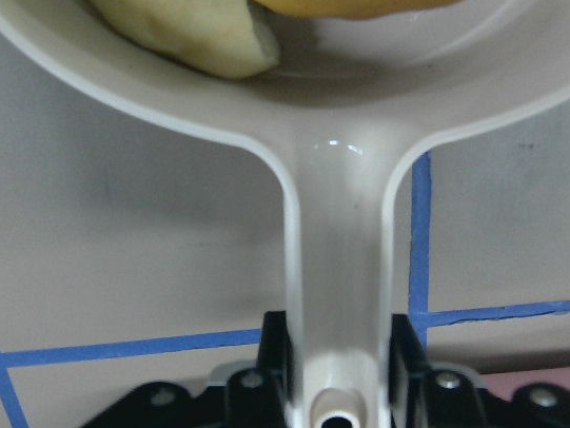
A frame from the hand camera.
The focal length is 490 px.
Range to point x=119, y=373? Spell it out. Twenty-seven centimetres.
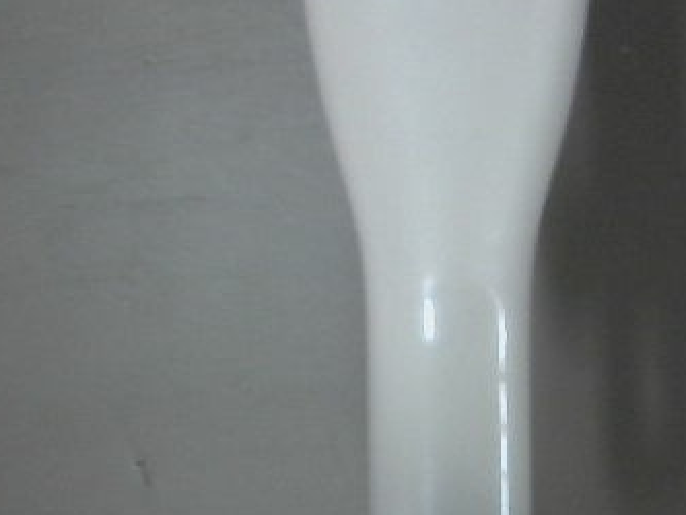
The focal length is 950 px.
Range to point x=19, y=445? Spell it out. Thirty-one centimetres.
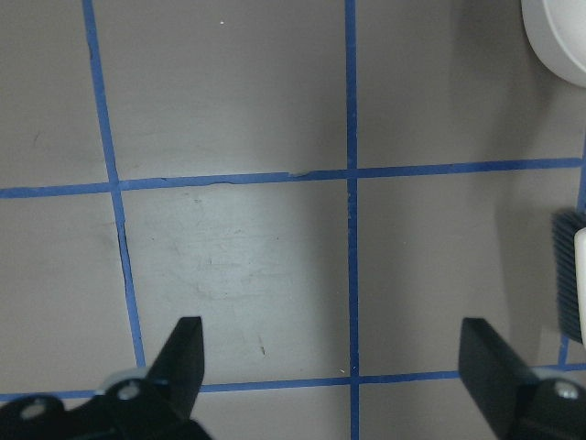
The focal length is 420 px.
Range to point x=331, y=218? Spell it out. Forty-four centimetres.
